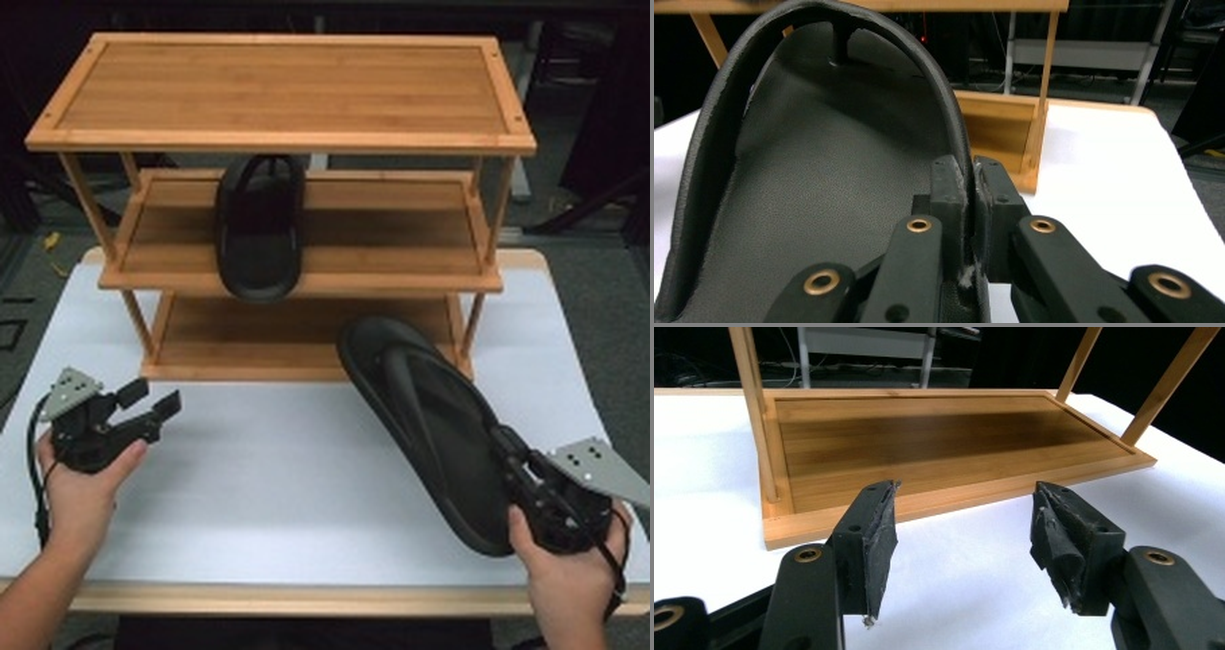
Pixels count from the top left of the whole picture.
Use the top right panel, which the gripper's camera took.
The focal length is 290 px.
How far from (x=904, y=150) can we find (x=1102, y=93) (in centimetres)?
217.8

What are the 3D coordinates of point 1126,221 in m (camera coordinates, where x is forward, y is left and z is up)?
(0.277, -0.178, -0.058)

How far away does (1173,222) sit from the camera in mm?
273

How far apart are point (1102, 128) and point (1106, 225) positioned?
0.191 meters

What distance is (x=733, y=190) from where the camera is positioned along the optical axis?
0.159m

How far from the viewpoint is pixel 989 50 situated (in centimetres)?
219.6

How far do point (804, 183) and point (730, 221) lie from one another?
0.040 metres

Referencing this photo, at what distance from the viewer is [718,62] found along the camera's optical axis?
408mm

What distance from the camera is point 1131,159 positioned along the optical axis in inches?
13.89

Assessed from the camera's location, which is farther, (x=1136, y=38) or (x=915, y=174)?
(x=1136, y=38)

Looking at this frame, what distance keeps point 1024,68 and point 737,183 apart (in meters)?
2.216

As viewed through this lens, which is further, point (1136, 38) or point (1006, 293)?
point (1136, 38)

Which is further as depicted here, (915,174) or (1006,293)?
(1006,293)

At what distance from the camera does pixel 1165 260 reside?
0.242m

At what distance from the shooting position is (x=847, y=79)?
0.597 ft

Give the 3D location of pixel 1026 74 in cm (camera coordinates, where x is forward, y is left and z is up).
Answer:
(213.4, -63.8, 63.2)

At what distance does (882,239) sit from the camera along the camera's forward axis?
0.125 m

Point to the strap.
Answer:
[939,85]
